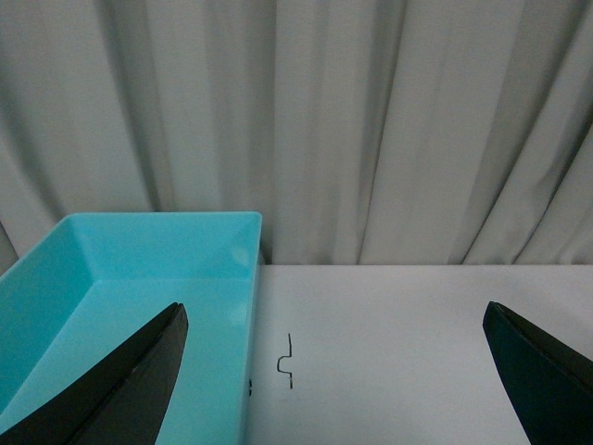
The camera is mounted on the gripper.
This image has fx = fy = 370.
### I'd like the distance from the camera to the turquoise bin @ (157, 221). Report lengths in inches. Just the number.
17.9

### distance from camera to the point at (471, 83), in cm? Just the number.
38.8

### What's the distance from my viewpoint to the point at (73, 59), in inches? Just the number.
14.7

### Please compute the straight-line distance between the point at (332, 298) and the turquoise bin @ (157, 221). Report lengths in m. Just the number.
0.241

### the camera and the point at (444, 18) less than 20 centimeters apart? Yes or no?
no

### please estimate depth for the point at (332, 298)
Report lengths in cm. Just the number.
47.8

